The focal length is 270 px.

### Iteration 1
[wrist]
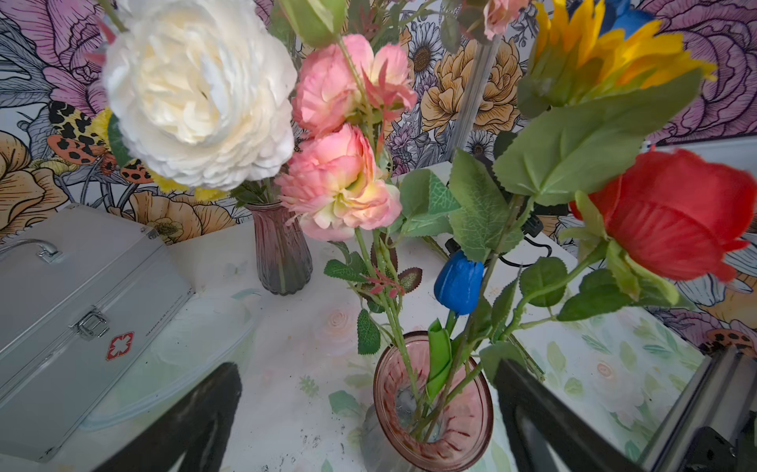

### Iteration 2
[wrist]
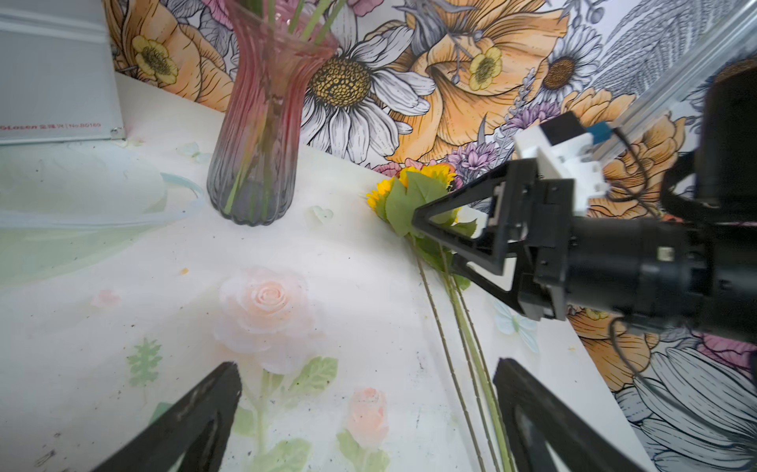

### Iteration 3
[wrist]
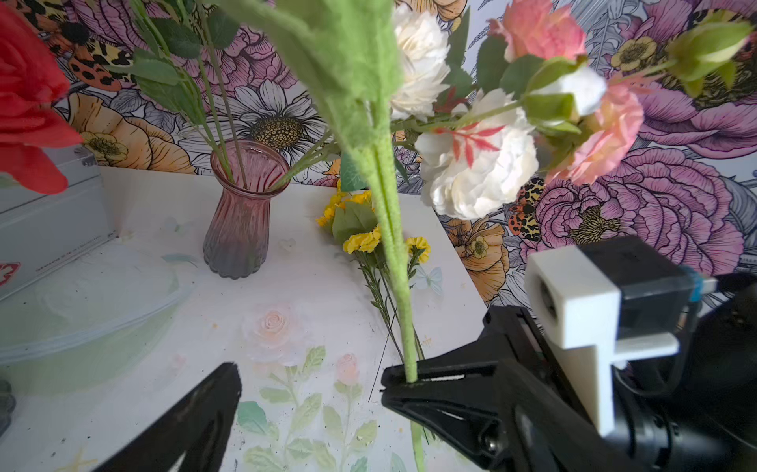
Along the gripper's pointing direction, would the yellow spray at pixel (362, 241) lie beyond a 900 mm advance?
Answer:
No.
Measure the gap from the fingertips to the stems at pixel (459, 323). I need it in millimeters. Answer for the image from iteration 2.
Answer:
332
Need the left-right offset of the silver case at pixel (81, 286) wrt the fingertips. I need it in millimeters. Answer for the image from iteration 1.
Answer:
350 left
